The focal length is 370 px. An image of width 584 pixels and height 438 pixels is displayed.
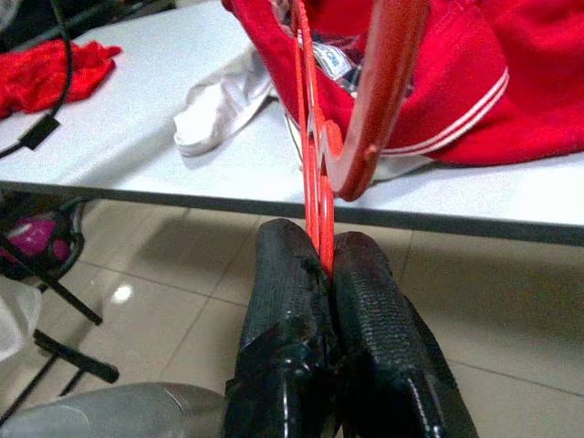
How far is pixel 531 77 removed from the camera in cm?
21.8

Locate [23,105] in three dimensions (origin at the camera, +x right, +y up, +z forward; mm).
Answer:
(-463, 192, 640)

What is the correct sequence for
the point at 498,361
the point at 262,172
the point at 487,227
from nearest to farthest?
the point at 487,227 < the point at 262,172 < the point at 498,361

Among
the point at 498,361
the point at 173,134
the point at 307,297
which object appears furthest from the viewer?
the point at 498,361

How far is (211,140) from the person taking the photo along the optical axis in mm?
342

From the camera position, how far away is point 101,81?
621 millimetres

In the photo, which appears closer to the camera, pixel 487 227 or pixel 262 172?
pixel 487 227

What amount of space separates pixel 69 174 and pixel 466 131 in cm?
38.8

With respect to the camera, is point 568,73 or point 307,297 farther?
point 568,73

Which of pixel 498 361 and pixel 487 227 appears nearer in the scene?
pixel 487 227

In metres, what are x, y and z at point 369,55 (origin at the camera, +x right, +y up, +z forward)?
(0.011, 0.023, 0.052)

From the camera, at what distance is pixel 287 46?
0.825ft

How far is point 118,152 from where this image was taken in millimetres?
397

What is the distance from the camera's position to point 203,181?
30.7 cm

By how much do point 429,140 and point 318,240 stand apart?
0.150m

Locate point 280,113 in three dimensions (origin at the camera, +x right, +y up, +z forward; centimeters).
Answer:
(-1.0, 9.6, 34.6)

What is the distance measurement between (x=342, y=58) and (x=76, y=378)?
1.237 meters

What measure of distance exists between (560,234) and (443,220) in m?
0.054

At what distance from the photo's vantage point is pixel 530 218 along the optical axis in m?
0.187

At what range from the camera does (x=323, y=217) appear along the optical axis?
8.4 centimetres

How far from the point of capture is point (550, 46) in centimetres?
21.7

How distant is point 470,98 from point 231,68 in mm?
256
